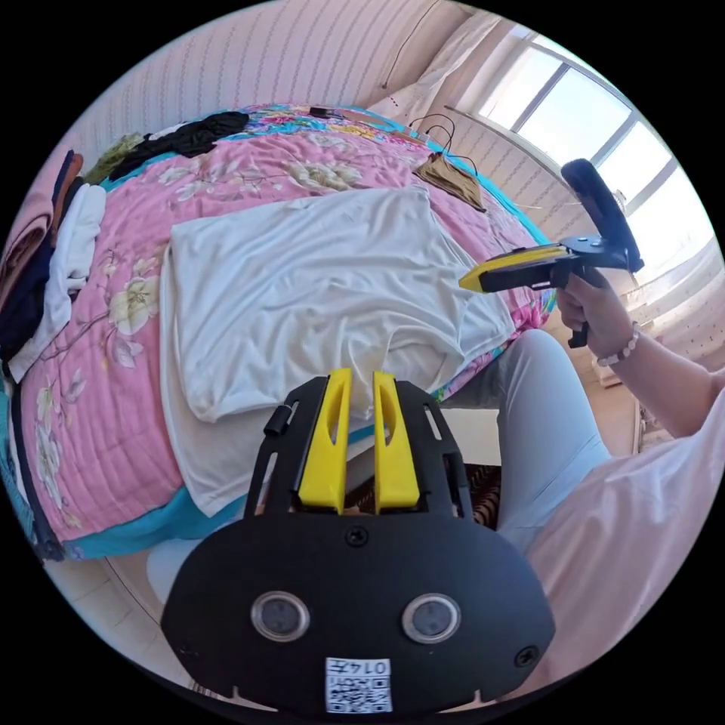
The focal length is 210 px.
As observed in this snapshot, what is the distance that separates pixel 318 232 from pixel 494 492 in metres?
0.470

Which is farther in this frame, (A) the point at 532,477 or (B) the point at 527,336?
(B) the point at 527,336

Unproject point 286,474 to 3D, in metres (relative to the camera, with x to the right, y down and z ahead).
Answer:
(-0.027, 0.036, 0.065)

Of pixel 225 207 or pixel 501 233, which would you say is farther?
pixel 501 233

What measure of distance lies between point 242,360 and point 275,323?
0.148ft

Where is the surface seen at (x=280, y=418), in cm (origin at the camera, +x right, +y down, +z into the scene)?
(-3.5, 2.0, 8.3)

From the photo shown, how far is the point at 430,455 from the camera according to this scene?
0.074 meters

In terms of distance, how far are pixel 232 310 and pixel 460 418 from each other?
947 millimetres

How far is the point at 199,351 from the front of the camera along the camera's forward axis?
0.149m

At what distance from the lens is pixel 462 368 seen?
277 millimetres

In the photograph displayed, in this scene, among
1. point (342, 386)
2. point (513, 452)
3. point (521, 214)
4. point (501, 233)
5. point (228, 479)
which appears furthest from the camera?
point (521, 214)

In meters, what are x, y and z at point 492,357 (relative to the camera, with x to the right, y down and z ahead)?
(0.237, -0.023, 0.357)

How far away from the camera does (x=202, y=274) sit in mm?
166

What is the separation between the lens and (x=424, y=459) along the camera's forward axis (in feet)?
0.236

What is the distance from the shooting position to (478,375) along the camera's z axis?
1.478ft

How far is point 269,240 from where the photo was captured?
21.2 cm

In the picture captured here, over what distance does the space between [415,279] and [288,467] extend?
263 millimetres

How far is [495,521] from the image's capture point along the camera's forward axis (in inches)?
9.44

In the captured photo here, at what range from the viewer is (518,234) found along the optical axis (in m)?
0.495

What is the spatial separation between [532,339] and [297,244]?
0.459 m

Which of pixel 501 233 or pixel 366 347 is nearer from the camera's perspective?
pixel 366 347

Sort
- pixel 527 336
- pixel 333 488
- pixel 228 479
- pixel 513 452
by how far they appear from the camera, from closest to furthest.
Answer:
pixel 333 488 → pixel 228 479 → pixel 513 452 → pixel 527 336

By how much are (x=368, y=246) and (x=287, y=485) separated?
284 millimetres
